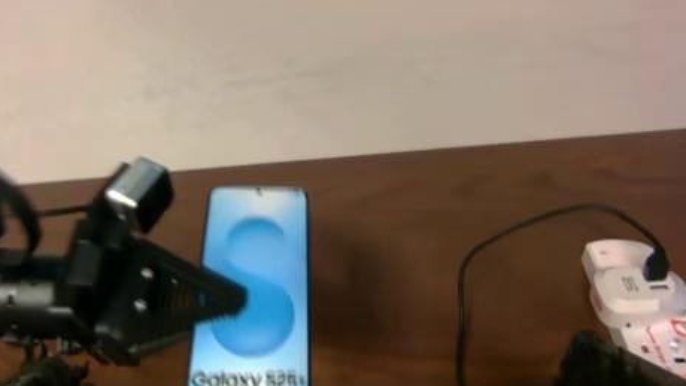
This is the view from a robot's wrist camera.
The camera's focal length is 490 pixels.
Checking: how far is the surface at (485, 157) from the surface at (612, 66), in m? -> 0.181 meters
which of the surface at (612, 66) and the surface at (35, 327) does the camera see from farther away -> the surface at (612, 66)
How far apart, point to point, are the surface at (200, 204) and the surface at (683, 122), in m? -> 0.659 meters
